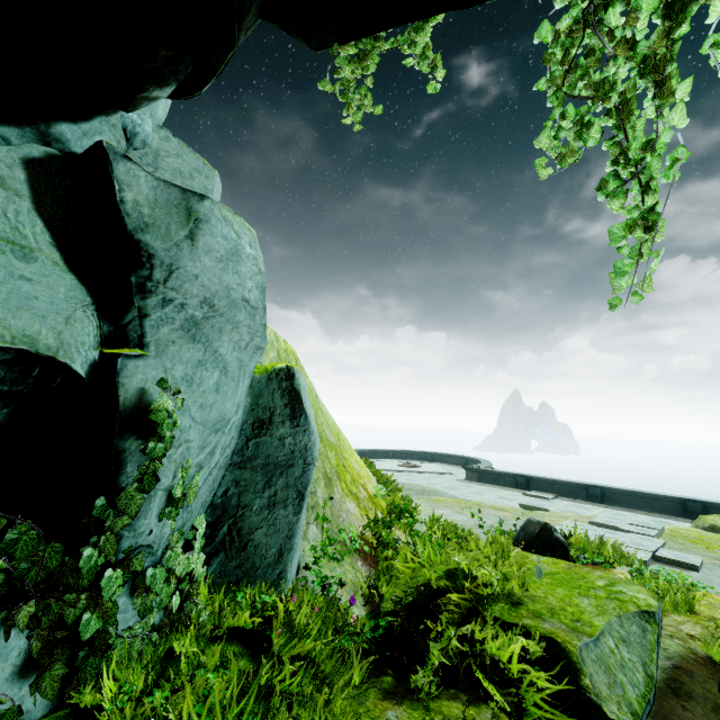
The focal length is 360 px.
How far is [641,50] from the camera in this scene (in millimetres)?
2836

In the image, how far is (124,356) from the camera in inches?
113

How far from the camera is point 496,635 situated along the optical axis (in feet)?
11.1

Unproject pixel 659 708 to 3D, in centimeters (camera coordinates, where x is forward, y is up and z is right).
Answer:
(311, -301, 259)

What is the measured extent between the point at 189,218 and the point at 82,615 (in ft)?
11.0

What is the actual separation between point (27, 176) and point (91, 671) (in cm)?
374

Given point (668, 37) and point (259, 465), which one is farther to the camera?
point (259, 465)

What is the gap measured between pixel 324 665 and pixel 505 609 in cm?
191

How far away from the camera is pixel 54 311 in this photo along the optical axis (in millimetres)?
2646

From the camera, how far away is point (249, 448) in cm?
427

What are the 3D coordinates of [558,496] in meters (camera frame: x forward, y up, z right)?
(18.97, -7.20, 10.46)

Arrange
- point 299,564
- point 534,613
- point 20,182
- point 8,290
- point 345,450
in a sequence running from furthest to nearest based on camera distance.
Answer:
point 345,450 > point 299,564 > point 534,613 > point 20,182 > point 8,290

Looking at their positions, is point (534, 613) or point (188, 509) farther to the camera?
point (534, 613)

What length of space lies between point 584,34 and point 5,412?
17.4 feet

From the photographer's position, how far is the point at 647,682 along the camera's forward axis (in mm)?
3221

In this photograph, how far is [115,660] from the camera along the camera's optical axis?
2562mm

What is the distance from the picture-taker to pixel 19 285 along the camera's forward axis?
8.25 feet

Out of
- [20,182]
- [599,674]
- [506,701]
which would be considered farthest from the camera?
[599,674]

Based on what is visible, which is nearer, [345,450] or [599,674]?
[599,674]

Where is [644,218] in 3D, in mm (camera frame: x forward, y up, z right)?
(2717, 1065, 2144)

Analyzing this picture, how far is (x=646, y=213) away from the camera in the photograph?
2711mm

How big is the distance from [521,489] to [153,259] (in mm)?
22383

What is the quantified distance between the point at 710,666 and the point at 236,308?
5.89 metres
